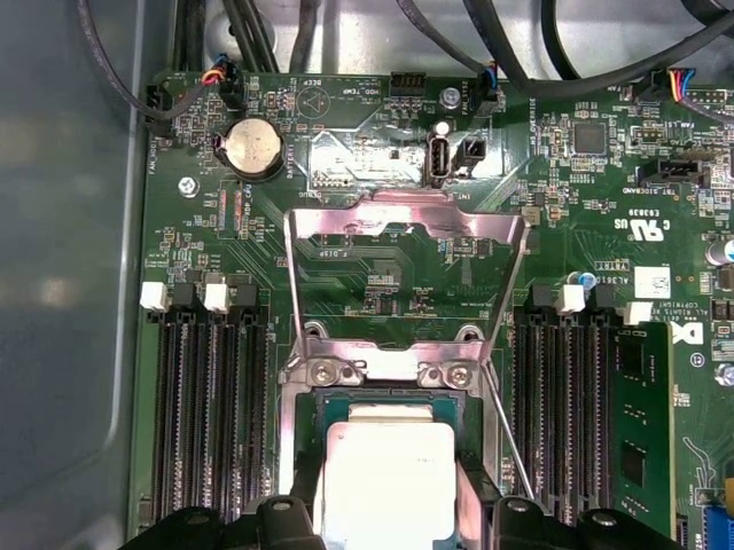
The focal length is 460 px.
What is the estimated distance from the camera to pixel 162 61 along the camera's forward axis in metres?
0.176

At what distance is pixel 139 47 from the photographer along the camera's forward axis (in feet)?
0.529

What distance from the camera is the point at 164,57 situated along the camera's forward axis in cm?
17.8

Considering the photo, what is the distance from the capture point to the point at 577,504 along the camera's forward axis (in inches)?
6.04

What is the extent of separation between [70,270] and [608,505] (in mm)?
186

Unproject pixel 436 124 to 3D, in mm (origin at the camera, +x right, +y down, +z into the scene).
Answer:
(25, -54, 157)

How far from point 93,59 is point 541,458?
0.194 m

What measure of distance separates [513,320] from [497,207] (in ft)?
0.134

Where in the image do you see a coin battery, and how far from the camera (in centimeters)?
[254,148], 16.0 centimeters

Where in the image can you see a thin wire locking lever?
[508,431]

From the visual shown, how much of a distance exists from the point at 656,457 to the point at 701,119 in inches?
4.88

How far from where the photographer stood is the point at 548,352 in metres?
0.158

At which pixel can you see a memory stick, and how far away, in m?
[637,425], 0.141 m

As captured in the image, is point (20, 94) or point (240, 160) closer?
point (20, 94)

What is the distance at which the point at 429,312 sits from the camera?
16.2 cm

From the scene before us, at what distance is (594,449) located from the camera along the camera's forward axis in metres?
0.155

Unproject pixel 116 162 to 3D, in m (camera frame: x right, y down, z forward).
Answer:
(-0.083, -0.039, 0.151)

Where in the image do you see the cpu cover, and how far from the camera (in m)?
(407, 224), 0.163 m

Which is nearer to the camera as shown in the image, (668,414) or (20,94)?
(20,94)

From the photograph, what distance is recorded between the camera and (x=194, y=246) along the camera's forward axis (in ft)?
0.536

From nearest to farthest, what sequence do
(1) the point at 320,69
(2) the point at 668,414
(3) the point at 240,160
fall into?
(2) the point at 668,414 → (3) the point at 240,160 → (1) the point at 320,69
